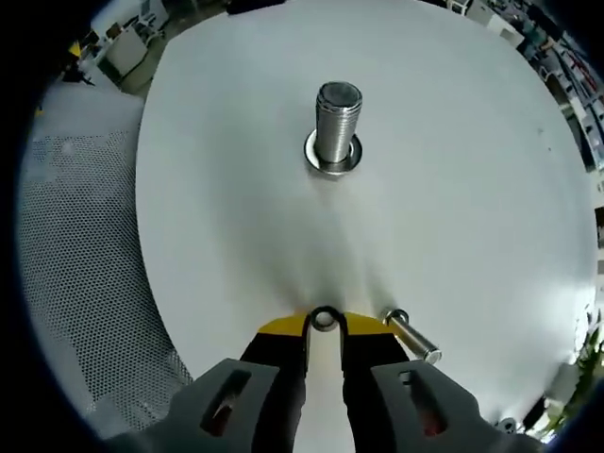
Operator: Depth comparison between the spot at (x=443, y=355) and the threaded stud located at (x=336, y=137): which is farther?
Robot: the spot at (x=443, y=355)
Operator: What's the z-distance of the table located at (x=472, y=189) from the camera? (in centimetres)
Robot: roughly 13.3 centimetres
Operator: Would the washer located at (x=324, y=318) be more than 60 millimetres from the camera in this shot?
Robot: yes
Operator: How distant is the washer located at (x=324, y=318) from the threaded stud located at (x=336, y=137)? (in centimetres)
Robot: roughly 10.8 centimetres
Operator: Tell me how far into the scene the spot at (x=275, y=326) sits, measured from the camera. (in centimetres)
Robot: roughly 8.8 centimetres
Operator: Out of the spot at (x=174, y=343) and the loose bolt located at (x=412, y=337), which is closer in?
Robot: the loose bolt located at (x=412, y=337)
